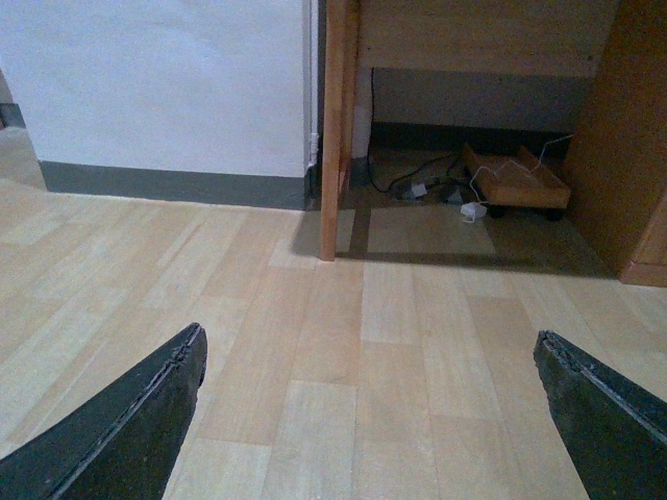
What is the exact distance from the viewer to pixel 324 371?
30.41 inches

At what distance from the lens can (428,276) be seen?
40.96 inches

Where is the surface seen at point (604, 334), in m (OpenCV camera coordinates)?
(0.580, 0.169, 0.880)

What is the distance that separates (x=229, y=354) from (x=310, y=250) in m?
0.399

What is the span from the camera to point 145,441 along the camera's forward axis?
0.075 m

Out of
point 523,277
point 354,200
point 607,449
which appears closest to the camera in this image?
point 607,449

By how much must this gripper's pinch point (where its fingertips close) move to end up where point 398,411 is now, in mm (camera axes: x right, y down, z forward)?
(102, 242, 598)

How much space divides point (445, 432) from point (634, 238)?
71.4 centimetres

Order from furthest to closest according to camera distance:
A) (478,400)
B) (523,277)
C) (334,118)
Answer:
(523,277) → (334,118) → (478,400)

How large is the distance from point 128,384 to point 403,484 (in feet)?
2.019

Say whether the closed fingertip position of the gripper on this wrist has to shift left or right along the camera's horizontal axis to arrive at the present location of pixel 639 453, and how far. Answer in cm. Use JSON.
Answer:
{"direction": "right", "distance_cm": 4.4}

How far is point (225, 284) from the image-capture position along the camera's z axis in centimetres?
98.5

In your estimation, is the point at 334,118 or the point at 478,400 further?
the point at 334,118

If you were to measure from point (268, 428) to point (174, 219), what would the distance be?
0.757m

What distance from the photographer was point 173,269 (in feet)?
3.368

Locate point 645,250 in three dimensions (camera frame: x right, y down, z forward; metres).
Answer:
(0.741, -0.013, 0.976)

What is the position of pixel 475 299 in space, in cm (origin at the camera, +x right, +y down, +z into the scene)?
(33.3, 10.2, 97.0)

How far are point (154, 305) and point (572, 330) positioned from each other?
2.993 ft

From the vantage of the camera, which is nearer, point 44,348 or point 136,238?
point 44,348

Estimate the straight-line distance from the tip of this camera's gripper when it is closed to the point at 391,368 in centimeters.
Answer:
71.6

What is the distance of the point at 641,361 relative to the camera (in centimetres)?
81.4

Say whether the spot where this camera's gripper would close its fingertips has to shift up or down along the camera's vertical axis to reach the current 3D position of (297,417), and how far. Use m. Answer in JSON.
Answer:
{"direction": "down", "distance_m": 0.246}

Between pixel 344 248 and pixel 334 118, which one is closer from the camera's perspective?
pixel 334 118

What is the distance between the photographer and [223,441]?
64.6 cm

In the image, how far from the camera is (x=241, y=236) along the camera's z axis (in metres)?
1.154

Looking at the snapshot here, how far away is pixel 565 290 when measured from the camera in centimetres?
101.1

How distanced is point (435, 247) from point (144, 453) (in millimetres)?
1131
